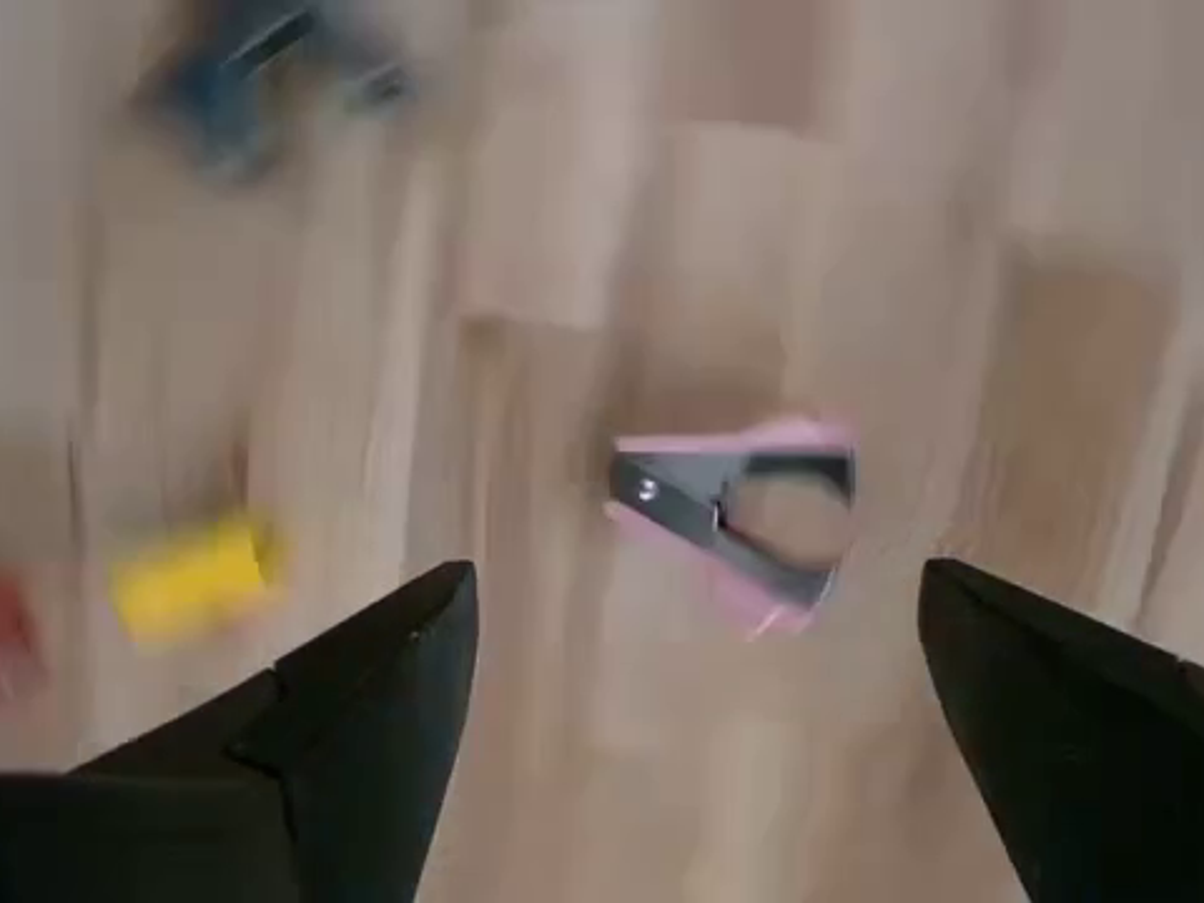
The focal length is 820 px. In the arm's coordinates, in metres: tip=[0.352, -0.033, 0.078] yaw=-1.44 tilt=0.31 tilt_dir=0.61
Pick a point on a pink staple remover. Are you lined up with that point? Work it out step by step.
Pink staple remover: pixel (678, 475)
Going straight down, the gripper lands at: (731, 503)
Error right in the picture: about -0.012 m
Error up in the picture: about 0.007 m
Picture right, in the arm's axes = (cos(yaw), sin(yaw)) = (cos(-1.44), sin(-1.44)) = (0.130, -0.991)
Picture up, in the arm's axes = (-sin(yaw), cos(yaw)) = (0.991, 0.130)
Move = error right * picture right + error up * picture up = -0.012 * (0.130, -0.991) + 0.007 * (0.991, 0.130) = (0.005, 0.013) m
Goal = tip + move = (0.352, -0.033) + (0.005, 0.013) = (0.357, -0.020) m
Distance to move = sqrt(0.005^2 + 0.013^2) = 0.014 m
Lined up (within 0.02 m)? 0.014 < 0.02, so yes
